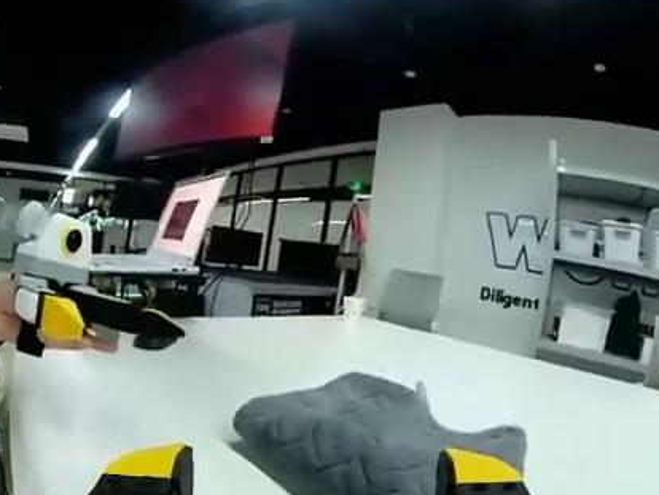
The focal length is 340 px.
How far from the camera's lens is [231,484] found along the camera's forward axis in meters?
0.21

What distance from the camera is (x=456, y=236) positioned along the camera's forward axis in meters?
2.79

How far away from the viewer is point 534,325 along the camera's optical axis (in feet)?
7.49

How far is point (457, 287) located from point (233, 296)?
6.083 ft

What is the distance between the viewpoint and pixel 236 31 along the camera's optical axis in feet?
2.48

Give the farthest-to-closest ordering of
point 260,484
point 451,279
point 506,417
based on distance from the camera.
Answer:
point 451,279 → point 506,417 → point 260,484

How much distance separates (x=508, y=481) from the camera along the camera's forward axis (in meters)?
0.07

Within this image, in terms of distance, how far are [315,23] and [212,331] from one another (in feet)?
8.19

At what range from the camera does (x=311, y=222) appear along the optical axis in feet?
14.85

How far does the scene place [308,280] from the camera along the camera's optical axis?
3240 millimetres

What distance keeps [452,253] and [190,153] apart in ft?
8.11

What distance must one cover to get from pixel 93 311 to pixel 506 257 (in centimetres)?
281.6

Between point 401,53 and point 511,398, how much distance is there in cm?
270.7

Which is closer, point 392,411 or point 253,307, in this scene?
point 392,411

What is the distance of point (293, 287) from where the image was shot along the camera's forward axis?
2.69 meters

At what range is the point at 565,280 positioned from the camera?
2162 millimetres

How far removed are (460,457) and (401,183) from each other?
2.96 m

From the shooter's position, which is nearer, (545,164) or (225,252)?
(545,164)

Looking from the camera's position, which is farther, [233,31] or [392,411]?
[233,31]

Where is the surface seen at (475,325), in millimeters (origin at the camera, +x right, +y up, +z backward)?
(1235, -616, -2595)

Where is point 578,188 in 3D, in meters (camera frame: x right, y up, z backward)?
(1.780, 0.496, -1.911)

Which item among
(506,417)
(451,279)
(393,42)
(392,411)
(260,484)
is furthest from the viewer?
(451,279)

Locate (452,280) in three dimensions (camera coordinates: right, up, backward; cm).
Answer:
(106.7, -26.3, -276.9)
